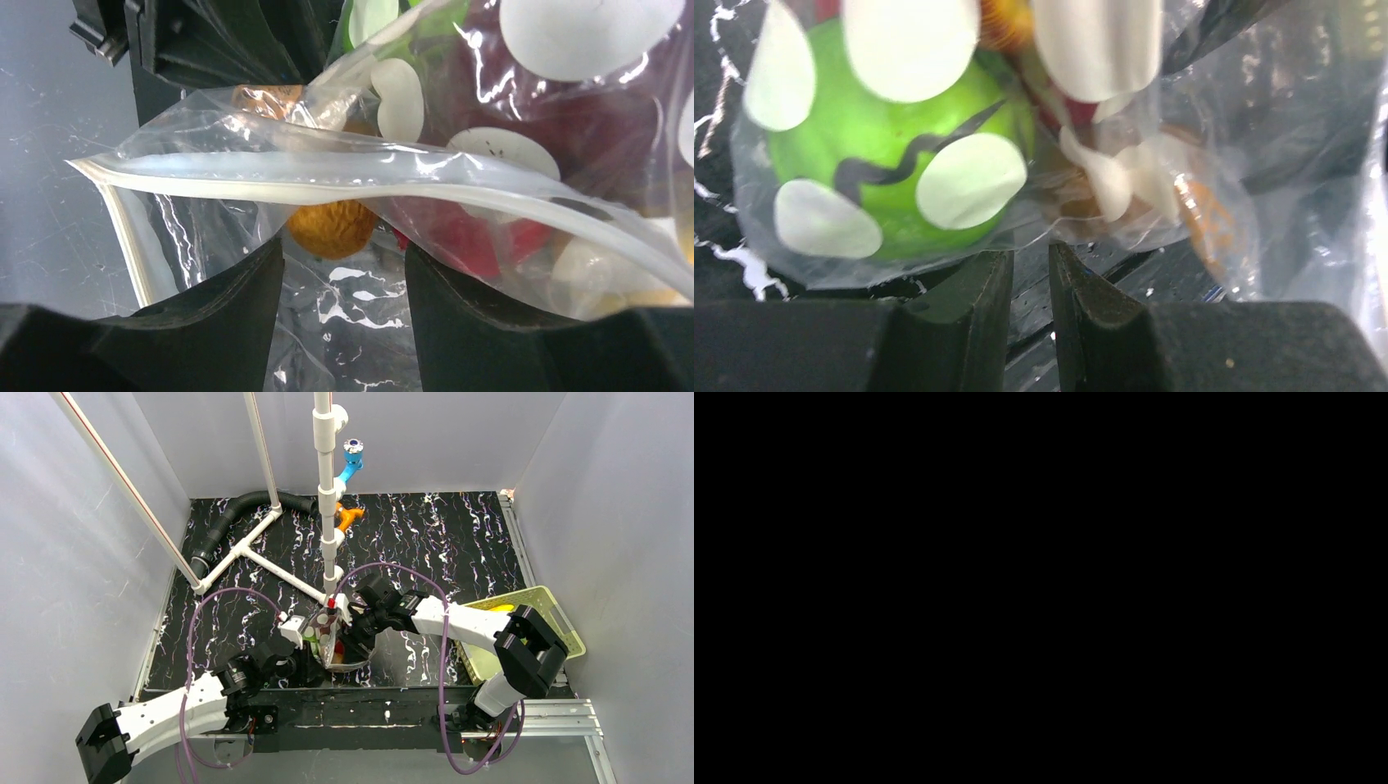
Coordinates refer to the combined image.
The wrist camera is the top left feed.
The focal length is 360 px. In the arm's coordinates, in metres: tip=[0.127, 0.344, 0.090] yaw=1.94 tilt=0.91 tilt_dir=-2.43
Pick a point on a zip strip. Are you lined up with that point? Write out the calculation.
Zip strip: pixel (368, 176)
Spot straight below the gripper: (343, 244)
Error right in the picture ≈ 0.027 m
Error up in the picture ≈ 0.027 m
Picture right, in the arm's axes = (cos(yaw), sin(yaw)) = (cos(1.94), sin(1.94)) = (-0.361, 0.933)
Picture up, in the arm's axes = (-sin(yaw), cos(yaw)) = (-0.933, -0.361)
Move = error right × picture right + error up × picture up = 0.027 × (-0.361, 0.933) + 0.027 × (-0.933, -0.361) = (-0.035, 0.015) m
Target = tip + move = (0.127, 0.344) + (-0.035, 0.015) = (0.092, 0.359) m
Distance to move = √((-0.035)² + 0.015²) = 0.038 m
Lined up (within 0.02 m)? 0.038 ≥ 0.02, so no
